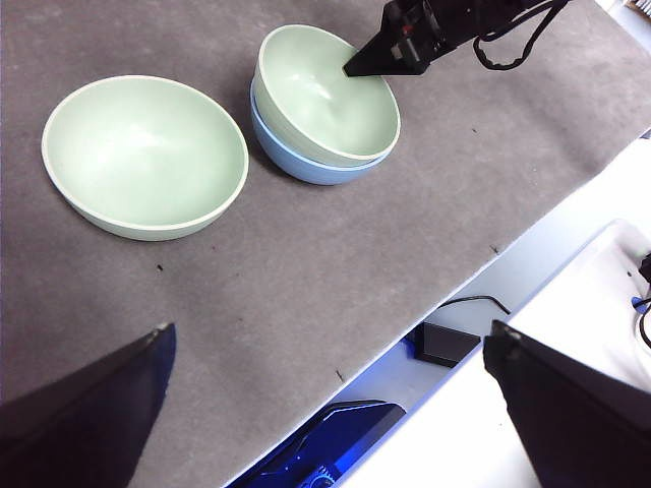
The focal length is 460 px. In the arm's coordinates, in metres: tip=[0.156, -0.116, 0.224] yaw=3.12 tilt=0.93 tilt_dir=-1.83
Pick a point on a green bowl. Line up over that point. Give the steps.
Green bowl: at (143, 151)
Spot straight below the gripper: (234, 453)
Gap right in the picture ≈ -0.099 m
Gap up in the picture ≈ 0.223 m
Picture right, in the arm's axes = (cos(yaw), sin(yaw)) = (cos(3.12), sin(3.12)) = (-1.000, 0.022)
Picture up, in the arm's axes = (-sin(yaw), cos(yaw)) = (-0.022, -1.000)
Move = gap right × picture right + gap up × picture up = -0.099 × (-1.000, 0.022) + 0.223 × (-0.022, -1.000) = (0.094, -0.225) m
Goal = tip + move = (0.156, -0.116) + (0.094, -0.225) = (0.250, -0.341) m
Length of the move = √(0.094² + (-0.225)²) = 0.244 m
Lined up already (within 0.02 m)? 0.244 ≥ 0.02, so no
